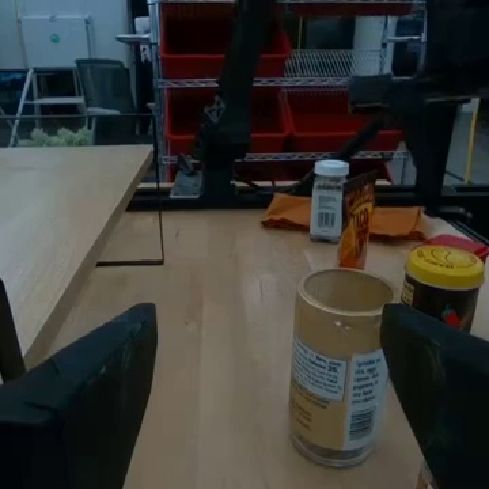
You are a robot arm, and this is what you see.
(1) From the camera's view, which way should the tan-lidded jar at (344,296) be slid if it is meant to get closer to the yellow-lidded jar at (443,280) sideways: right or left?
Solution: right
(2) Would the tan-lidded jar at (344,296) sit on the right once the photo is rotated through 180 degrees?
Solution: no
